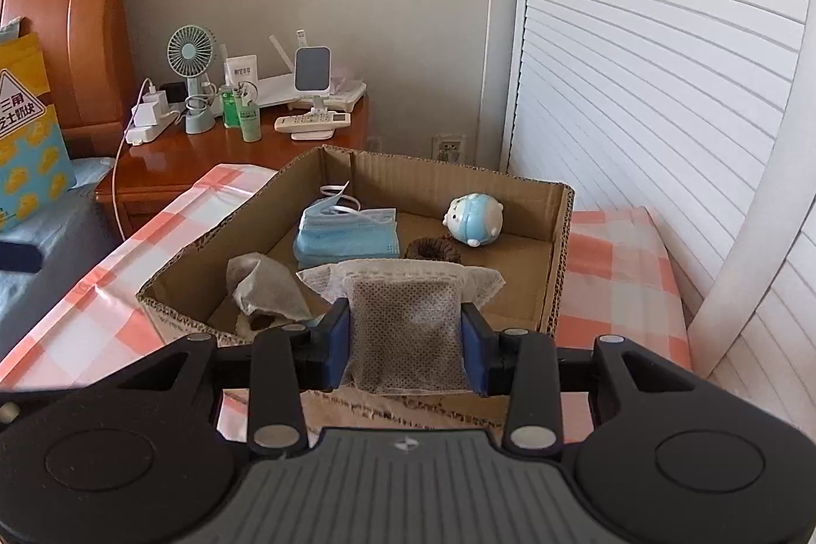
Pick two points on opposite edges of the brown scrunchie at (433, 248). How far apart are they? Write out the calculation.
Physical size ≈ 4.4 cm
Edge pixels: (407, 245), (459, 249)
Size in pixels = √((459 - 407)² + (249 - 245)²) = 52 px
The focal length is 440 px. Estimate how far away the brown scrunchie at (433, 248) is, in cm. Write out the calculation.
Distance from the camera = focal length × physical size / size in pixels = 440 × 4.4 / 52 = 37.2 cm
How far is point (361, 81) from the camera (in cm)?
89.6
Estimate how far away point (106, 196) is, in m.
0.617
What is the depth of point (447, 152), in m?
1.093
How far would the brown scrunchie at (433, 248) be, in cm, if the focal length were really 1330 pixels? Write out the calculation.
Distance from the camera = focal length × physical size / size in pixels = 1330 × 4.4 / 52 = 112.5 cm
